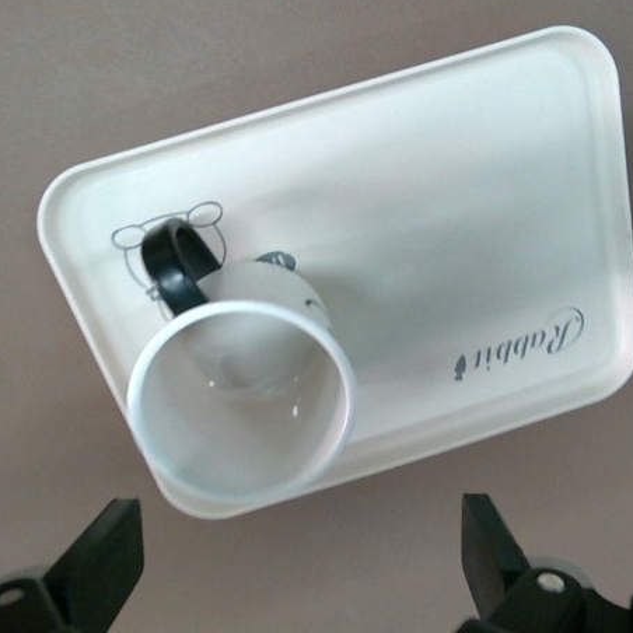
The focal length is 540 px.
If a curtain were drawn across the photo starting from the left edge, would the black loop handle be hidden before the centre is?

Yes.

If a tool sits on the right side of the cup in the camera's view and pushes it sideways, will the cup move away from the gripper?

Yes.

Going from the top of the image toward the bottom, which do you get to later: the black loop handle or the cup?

The cup.

